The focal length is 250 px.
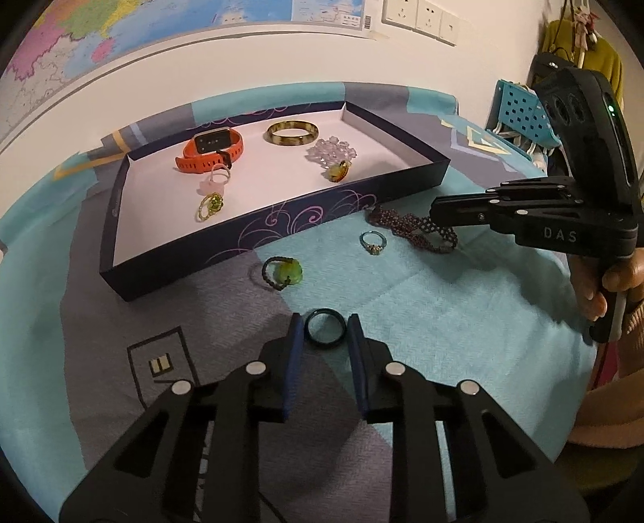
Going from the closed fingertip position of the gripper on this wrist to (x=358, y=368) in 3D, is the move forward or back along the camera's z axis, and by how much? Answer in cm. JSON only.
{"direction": "back", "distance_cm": 4.6}

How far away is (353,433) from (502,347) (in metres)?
0.110

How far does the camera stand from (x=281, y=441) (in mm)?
91

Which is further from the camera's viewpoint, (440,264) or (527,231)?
(440,264)

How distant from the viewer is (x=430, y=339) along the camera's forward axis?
0.129 m

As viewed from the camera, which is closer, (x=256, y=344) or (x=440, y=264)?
(x=256, y=344)

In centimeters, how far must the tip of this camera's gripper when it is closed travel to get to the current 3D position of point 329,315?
0.7

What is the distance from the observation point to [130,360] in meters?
0.102

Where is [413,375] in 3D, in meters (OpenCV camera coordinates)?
(0.031, 0.039, 0.074)

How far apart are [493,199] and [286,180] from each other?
0.167 meters

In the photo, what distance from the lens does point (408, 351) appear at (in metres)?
0.124

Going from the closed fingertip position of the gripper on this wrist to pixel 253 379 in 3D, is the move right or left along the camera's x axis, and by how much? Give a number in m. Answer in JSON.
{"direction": "left", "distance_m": 0.023}

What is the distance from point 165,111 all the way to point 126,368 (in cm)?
32.7

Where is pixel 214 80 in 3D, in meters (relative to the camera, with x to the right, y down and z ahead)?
(-0.157, -0.258, 0.261)

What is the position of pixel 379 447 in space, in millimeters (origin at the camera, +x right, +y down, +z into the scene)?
(26, 90, 90)

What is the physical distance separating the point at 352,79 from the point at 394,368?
0.471m

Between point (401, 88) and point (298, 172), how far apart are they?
390mm

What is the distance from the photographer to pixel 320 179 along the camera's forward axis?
21.6 centimetres

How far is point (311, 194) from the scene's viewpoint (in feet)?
0.497

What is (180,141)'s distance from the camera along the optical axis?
0.744ft

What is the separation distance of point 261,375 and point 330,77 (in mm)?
449

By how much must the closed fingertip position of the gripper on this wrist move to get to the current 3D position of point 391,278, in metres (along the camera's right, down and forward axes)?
(0.043, -0.023, 0.024)

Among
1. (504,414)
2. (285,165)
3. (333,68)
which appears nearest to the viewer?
(504,414)

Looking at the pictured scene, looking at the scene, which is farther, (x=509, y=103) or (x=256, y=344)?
(x=509, y=103)

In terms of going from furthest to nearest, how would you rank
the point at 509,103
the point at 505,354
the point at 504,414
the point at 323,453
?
the point at 509,103 > the point at 505,354 > the point at 323,453 > the point at 504,414

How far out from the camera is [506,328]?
0.132 meters

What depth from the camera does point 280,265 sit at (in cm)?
14.8
